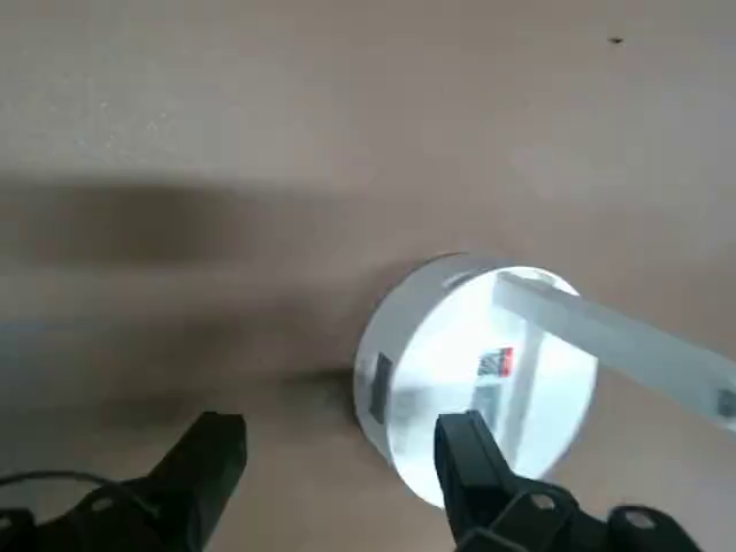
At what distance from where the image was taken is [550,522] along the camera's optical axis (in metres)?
0.086

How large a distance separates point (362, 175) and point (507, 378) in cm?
11.6

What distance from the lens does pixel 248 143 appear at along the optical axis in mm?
168

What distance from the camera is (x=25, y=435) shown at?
0.157m

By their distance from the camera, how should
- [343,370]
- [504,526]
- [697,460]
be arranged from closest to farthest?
1. [504,526]
2. [343,370]
3. [697,460]

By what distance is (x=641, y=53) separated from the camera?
0.240 m

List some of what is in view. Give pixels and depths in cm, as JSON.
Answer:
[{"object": "white lamp", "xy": [488, 385], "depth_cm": 20.9}]

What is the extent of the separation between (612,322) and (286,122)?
136mm

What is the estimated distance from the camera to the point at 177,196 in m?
0.162

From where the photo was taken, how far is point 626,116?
0.245 metres

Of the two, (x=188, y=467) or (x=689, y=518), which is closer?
(x=188, y=467)

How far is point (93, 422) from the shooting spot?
165 millimetres

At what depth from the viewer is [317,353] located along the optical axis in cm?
19.7

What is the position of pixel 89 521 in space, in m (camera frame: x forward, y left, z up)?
(0.085, 0.054, -0.046)

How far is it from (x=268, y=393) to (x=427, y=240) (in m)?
0.099

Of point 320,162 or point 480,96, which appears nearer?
point 320,162

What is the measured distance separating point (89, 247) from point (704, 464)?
448mm

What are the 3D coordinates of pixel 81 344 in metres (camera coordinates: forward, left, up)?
(0.158, 0.104, -0.023)
